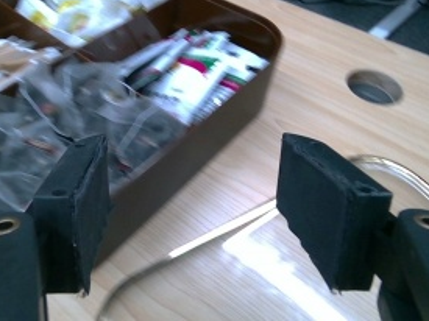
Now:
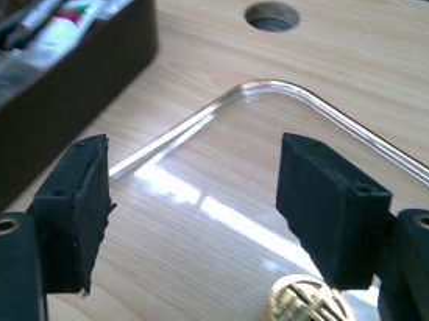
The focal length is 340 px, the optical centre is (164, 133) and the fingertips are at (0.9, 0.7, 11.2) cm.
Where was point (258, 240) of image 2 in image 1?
out of view
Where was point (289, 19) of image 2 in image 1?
[388, 90]
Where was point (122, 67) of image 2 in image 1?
[238, 121]
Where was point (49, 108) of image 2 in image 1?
[182, 158]
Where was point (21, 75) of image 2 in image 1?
[161, 123]
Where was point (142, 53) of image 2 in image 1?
[253, 108]
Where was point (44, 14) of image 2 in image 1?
[172, 60]
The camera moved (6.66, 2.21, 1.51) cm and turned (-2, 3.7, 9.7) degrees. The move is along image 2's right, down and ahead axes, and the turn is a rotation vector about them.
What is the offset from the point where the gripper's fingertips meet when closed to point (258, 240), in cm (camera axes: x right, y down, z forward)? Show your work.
Match in image 1: out of view, so can't triangulate
Depth ~ 18.5 cm
Right of the camera = (x - centre x) * depth / focal length = (258 - 164) * 18.5 / 340 = 5.1 cm
Down from the camera = (y - centre y) * depth / focal length = (240 - 133) * 18.5 / 340 = 5.8 cm
From the fingertips = (right, down, depth) - fingertips = (5.1, 5.8, 18.5) - (0.9, 0.7, 11.2) = (4.2, 5.1, 7.3) cm
Between the fingers? no
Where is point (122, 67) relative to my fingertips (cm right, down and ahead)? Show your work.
Match in image 1: (238, 121)
Lens distortion: small
Without the rotation = (238, 121) rotated by (2, -3.7, -9.7) degrees = (212, 99)
Shift in x = 212 - 122 = 90 px
Pixels from centre = 212 - 164 = 48 px
Depth = (focal length * move right - pixels from centre * move ahead) / shift = (340 * 6.66 - 48 * 1.51) / 90 = (2264.4 - 72.48) / 90 = 2191.92 / 90 = 24.4 cm
Right of the camera = (x - centre x) * depth / focal length = (122 - 164) * 24.4 / 340 = -3.0 cm
Down from the camera = (y - centre y) * depth / focal length = (67 - 133) * 24.4 / 340 = -4.7 cm
From the fingertips = (right, down, depth) - fingertips = (-3.0, -4.7, 24.4) - (0.9, 0.7, 11.2) = (-3.9, -5.4, 13.2) cm
Between the fingers? no
